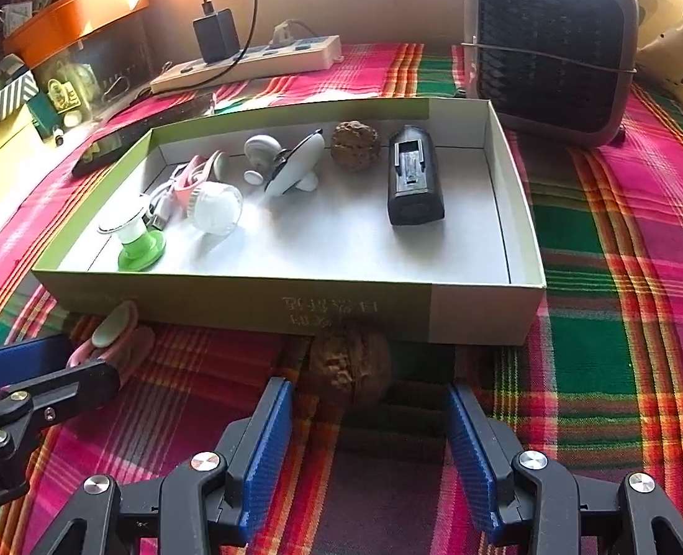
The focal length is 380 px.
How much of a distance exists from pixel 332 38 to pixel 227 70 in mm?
130

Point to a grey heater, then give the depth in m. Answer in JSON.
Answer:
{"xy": [550, 54], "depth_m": 0.182}

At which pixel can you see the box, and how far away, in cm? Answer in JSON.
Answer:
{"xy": [482, 303], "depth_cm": 11.6}

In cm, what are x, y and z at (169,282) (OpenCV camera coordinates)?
(-6.7, 0.1, 13.7)

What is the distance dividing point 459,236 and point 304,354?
90mm

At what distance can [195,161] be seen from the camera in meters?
0.235

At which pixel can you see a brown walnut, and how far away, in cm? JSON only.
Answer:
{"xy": [348, 365], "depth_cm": 11.6}

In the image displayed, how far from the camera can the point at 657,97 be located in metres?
0.305

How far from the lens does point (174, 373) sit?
0.488ft

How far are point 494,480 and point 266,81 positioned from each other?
0.423 m

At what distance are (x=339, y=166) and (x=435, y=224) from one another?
71 mm

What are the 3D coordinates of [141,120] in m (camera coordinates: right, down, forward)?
(-0.222, -0.174, 0.355)

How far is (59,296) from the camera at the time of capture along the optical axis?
0.567 ft

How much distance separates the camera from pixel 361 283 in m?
0.119

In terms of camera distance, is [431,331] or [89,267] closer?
[431,331]

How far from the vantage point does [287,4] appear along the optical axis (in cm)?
46.5

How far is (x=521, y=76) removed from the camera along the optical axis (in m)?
0.202

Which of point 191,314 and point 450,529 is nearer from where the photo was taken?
point 450,529

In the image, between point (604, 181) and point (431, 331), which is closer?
point (431, 331)

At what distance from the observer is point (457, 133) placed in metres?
0.218
